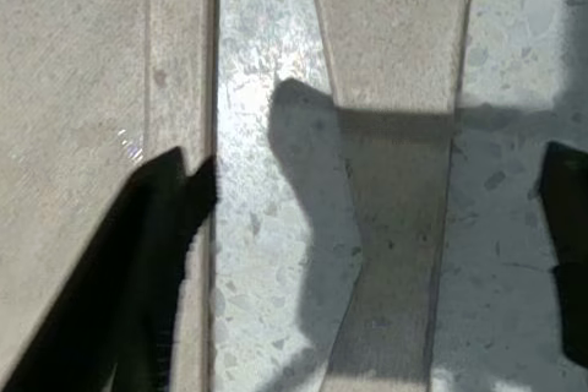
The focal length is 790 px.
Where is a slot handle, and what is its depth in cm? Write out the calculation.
Location: (263, 158)
Endpoints: (218, 201), (350, 202)
Size in pixels = sqrt((350 - 218)**2 + (202 - 201)**2) = 132 px
True size ~ 2.8 cm
Depth = focal length * true size / size in pixels = 790 * 2.8 / 132 = 16.8 cm
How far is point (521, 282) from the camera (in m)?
0.16
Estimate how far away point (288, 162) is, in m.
0.16
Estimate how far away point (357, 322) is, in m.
0.17
